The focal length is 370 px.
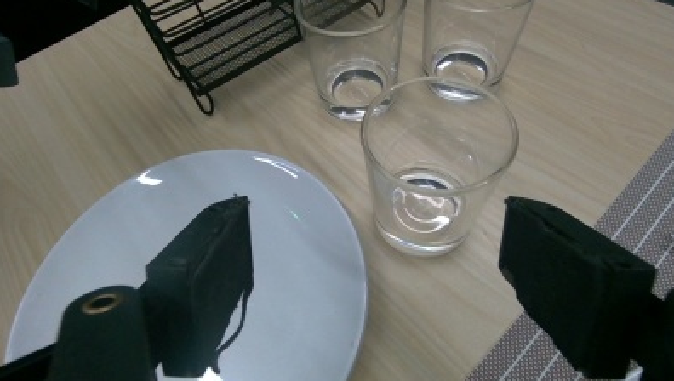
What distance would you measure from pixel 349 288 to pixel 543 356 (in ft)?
0.360

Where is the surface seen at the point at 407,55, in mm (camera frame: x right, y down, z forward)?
(64, -122, 333)

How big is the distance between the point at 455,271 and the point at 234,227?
6.91 inches

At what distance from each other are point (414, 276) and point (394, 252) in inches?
0.78

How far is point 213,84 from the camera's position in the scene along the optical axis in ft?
0.955

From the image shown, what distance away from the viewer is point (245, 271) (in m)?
0.090

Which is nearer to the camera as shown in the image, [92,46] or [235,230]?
[235,230]

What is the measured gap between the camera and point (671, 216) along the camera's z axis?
227 millimetres

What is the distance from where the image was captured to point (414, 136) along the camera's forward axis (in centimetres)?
23.0

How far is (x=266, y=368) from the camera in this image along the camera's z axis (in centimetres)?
20.0

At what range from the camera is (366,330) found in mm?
211

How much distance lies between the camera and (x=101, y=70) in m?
0.367

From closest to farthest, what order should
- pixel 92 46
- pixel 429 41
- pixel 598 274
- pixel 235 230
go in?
pixel 598 274, pixel 235 230, pixel 429 41, pixel 92 46

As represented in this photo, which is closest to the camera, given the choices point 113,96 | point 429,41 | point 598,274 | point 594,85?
point 598,274

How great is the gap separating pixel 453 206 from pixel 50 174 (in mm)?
316

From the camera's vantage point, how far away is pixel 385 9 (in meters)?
0.268

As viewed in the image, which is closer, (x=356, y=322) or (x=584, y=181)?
(x=356, y=322)

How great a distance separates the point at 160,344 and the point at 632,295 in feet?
0.268

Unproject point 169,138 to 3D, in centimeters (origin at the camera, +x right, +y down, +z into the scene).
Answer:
(-13.9, -4.3, 30.9)

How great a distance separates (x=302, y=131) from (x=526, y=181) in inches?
6.68

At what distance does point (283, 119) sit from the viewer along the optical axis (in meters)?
0.306

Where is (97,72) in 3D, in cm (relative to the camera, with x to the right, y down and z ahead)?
(-23.6, -11.7, 36.7)

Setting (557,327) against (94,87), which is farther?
(94,87)
